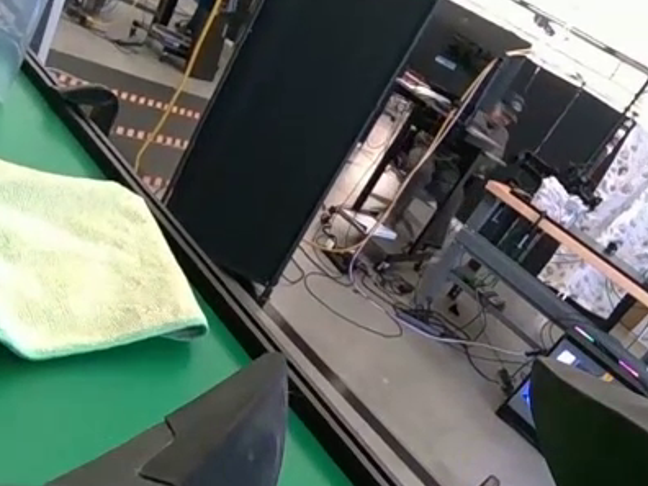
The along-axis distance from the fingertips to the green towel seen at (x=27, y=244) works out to 24 centimetres.
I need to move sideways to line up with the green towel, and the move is 24 centimetres left.
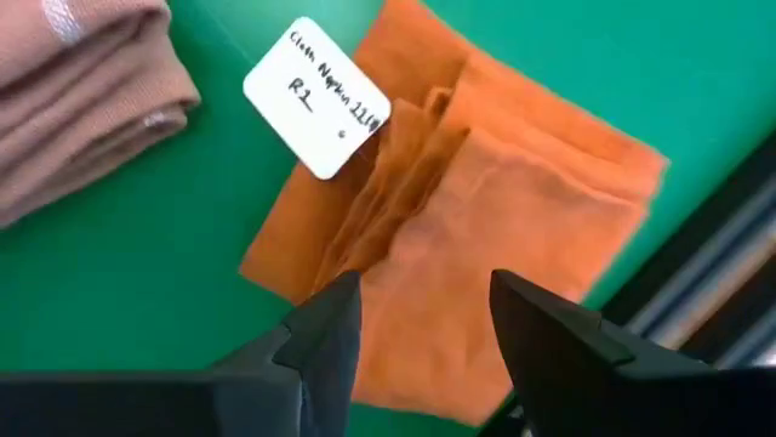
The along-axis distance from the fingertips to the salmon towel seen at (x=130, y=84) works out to 5 centimetres.
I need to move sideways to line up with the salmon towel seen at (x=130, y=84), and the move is 10 centimetres left.
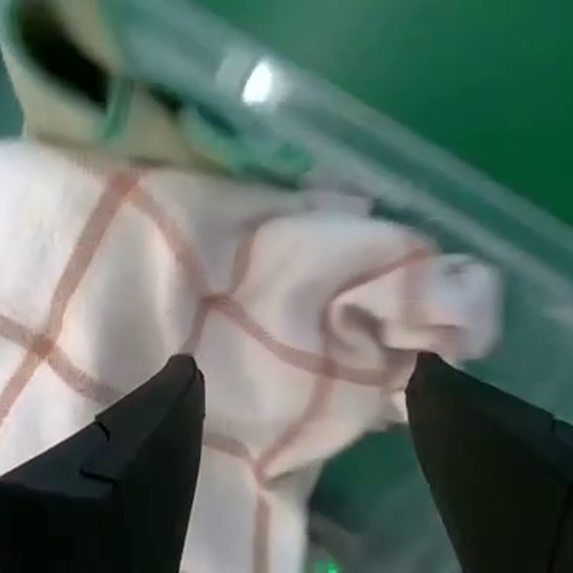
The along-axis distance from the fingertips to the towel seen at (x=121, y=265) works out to 7 centimetres.
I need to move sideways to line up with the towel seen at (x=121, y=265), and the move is 6 centimetres left.
